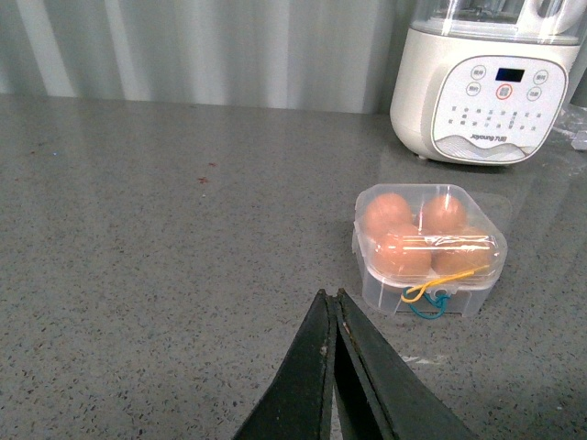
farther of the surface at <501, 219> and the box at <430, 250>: the surface at <501, 219>
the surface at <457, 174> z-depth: 0.500 m
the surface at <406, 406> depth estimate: 0.061 m
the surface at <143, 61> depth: 0.687 m
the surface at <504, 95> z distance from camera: 0.435 m
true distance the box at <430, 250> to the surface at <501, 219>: 0.211 m
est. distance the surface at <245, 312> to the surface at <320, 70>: 0.557 m
